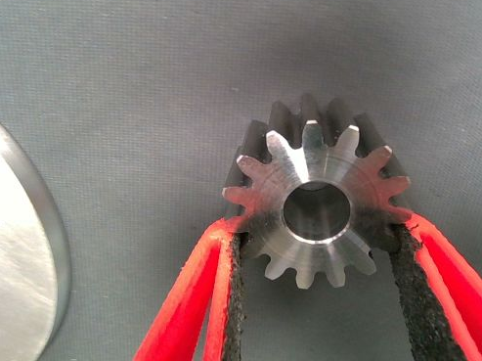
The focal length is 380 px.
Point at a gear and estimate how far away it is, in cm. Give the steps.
Position in the image: (315, 199)
Endpoints: (251, 126), (372, 260)
Size in pixels = sqrt((372 - 251)^2 + (260 - 126)^2) = 181 px
Actual size ≈ 4.4 cm
Depth = focal length * actual size / size in pixels = 380 * 4.4 / 181 = 9.2 cm
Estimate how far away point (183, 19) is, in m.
0.093
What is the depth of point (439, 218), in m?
0.109
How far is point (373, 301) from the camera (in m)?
0.119
